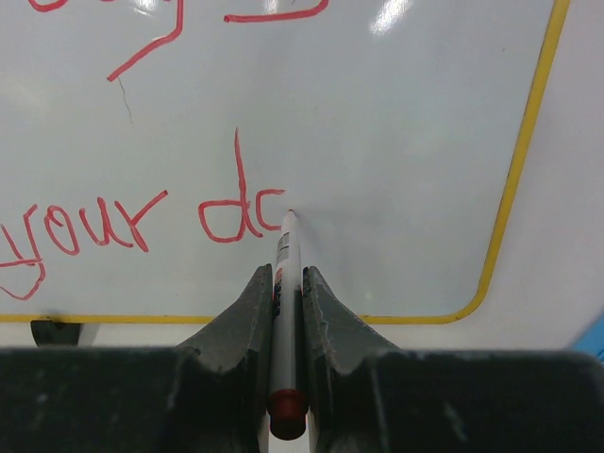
Depth to the point at (371,330), please. Roughly is fine. Don't use digits. nine centimetres
What depth would a depth sensor at the camera report for the point at (231,196)? Roughly is fine. Don't use digits. twenty-three centimetres
Could you work out the distance between the point at (72,284) and the point at (318,390)? Roughly is fine. Don't use digits. twenty-four centimetres
Estimate depth: the point at (72,284). Roughly is fine. Don't use digits. twenty-six centimetres
Need the farther of the point at (595,84) and the point at (237,241) from the camera. the point at (595,84)
Find the depth of the point at (449,227). Roughly is fine. Don't use digits. twenty-four centimetres
